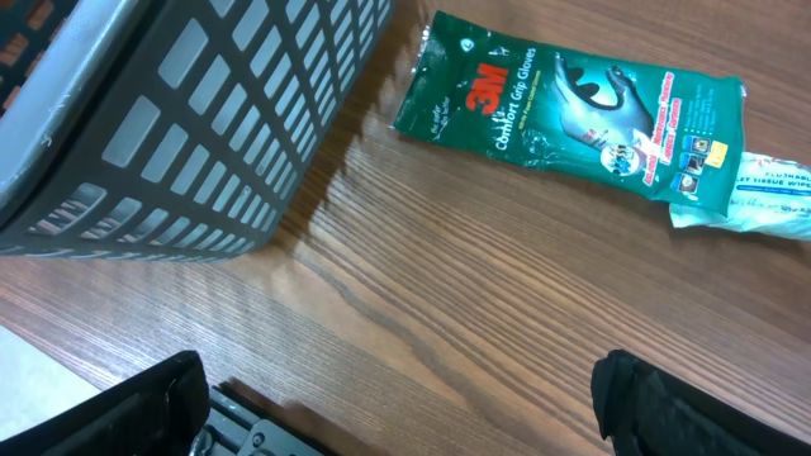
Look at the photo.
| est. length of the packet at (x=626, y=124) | 29.9 centimetres. |
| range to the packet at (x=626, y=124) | 37.1 centimetres. |
